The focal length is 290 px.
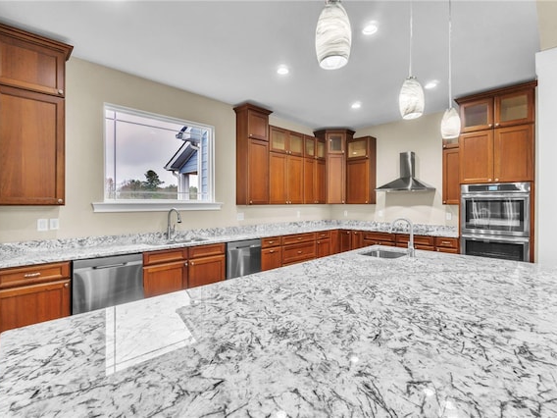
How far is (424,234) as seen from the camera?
14.2ft

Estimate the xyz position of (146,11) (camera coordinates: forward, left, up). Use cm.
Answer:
(222, 102, 153)

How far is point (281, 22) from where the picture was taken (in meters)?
2.34

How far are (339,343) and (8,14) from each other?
3283 mm

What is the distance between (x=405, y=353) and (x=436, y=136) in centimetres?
487

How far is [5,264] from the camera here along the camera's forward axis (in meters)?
2.13

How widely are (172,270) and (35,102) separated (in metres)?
1.94

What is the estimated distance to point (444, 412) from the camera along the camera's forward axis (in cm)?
53

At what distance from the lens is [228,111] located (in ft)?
14.0

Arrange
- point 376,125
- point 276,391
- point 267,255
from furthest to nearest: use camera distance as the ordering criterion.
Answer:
point 376,125 > point 267,255 > point 276,391

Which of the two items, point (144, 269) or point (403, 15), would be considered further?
point (144, 269)

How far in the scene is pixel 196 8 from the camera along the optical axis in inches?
86.3

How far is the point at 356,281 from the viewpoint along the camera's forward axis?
4.84 feet

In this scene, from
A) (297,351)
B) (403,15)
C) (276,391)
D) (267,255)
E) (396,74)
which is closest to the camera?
(276,391)

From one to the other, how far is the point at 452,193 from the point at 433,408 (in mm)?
4578

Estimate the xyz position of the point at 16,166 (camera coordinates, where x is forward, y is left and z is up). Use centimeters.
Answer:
(238, 218, 35)

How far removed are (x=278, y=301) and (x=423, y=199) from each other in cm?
454

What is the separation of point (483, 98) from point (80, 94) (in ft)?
15.9

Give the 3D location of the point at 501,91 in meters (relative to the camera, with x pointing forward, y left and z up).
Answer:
(3.65, -2.84, 1.49)

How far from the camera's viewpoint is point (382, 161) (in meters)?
5.44

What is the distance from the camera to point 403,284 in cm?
143

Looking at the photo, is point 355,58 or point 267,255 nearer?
point 355,58

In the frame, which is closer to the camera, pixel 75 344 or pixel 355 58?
pixel 75 344
